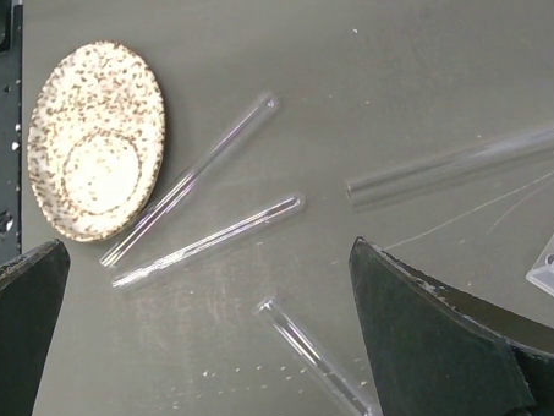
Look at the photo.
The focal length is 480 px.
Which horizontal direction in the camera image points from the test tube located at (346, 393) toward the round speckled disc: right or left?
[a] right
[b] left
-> b
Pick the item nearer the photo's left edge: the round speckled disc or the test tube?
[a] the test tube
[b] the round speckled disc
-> b
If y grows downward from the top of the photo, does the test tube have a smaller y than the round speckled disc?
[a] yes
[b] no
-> b
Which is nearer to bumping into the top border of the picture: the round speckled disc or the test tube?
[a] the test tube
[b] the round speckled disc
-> b
